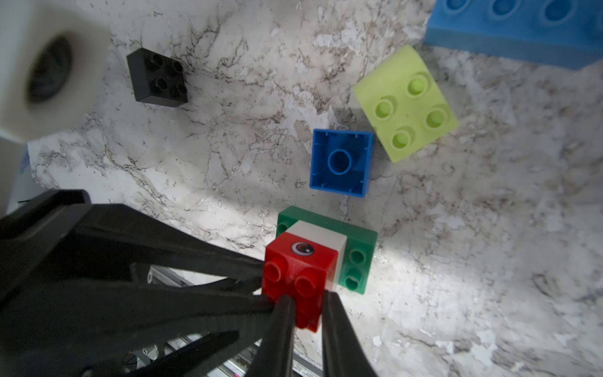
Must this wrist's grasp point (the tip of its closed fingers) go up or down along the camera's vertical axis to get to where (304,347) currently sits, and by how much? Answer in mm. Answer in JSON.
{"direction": "down", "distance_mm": 74}

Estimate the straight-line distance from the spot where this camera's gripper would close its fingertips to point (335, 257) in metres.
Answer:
0.025

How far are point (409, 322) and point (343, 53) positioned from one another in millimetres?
163

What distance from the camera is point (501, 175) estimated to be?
10.6 cm

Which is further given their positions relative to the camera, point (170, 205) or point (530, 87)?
point (170, 205)

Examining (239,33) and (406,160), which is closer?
(406,160)

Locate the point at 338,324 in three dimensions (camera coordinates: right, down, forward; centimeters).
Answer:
(1.2, 4.4, 7.2)

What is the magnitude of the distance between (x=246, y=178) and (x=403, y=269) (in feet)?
0.420

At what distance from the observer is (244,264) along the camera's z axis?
3.80 inches

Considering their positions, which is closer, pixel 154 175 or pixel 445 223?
pixel 445 223

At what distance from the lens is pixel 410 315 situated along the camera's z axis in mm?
136

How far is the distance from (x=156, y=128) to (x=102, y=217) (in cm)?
14.7

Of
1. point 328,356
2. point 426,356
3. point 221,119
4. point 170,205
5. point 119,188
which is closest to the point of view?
point 328,356

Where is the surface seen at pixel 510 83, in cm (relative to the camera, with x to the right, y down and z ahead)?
(9.8, -4.6, 9.9)

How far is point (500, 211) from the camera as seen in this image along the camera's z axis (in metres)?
0.108

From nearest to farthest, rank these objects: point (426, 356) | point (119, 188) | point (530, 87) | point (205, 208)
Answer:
point (530, 87) → point (426, 356) → point (205, 208) → point (119, 188)

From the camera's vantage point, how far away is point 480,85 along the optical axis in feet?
0.341

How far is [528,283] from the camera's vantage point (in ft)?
0.356

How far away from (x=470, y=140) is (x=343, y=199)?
0.244 feet

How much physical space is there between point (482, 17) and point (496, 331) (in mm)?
148

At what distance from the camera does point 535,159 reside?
10.0 centimetres

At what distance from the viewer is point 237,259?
9.6 centimetres

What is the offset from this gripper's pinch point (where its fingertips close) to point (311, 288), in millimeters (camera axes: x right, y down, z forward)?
(3, -10, -5)

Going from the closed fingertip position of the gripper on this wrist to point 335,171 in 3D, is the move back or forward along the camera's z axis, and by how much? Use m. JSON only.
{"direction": "forward", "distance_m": 0.023}

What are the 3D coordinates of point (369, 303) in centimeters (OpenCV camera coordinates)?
(4.6, 7.5, 14.6)

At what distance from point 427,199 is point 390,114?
53 millimetres

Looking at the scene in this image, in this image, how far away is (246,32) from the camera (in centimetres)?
15.1
